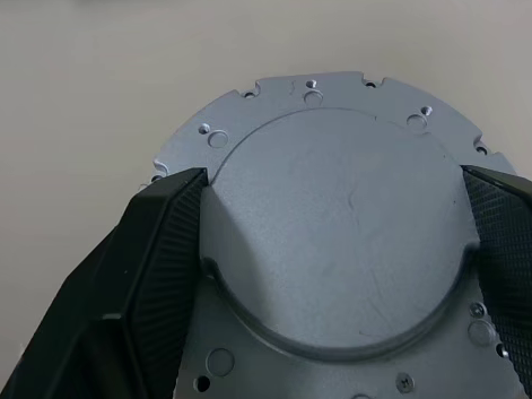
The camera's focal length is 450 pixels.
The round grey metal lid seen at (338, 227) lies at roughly 3.5 in from the camera.
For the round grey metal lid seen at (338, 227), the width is 2.7 in.
